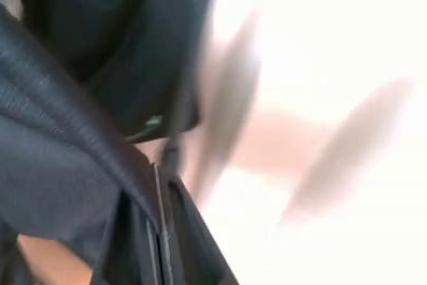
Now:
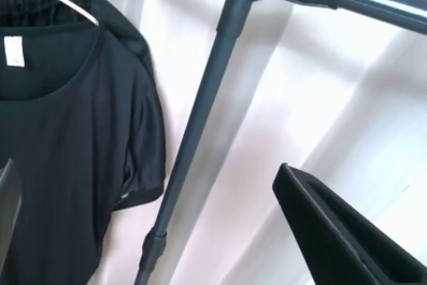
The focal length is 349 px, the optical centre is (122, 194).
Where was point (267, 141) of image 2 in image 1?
[315, 35]
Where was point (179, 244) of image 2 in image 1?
[210, 183]
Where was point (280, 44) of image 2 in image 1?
out of view
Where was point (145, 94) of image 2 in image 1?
out of view
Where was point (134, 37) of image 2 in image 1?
out of view
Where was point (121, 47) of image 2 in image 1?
out of view
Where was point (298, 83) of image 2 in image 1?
out of view
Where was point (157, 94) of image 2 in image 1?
out of view
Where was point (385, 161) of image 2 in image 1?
out of view
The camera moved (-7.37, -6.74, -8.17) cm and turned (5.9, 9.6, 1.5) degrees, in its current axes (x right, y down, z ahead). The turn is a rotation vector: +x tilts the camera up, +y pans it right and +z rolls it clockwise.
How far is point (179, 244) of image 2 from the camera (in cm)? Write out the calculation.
In image 1: (210, 183)
Lens distortion: small
Without the rotation = (210, 183) rotated by (-5.9, -9.6, -1.5) degrees = (150, 217)
Parallax in x = 150 - 179 = -29 px
Pixels from centre = 150 - 122 = 28 px
Depth = (focal length * move right - pixels from centre * move ahead) / parallax = (349 * (-7.37) - 28 * (-8.17)) / (-29) = (-2572.13 - (-228.76)) / (-29) = -2343.37 / (-29) = 80.8 cm
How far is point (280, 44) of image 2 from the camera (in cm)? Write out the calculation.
In image 1: out of view, so can't triangulate
Depth ~ 43.9 cm
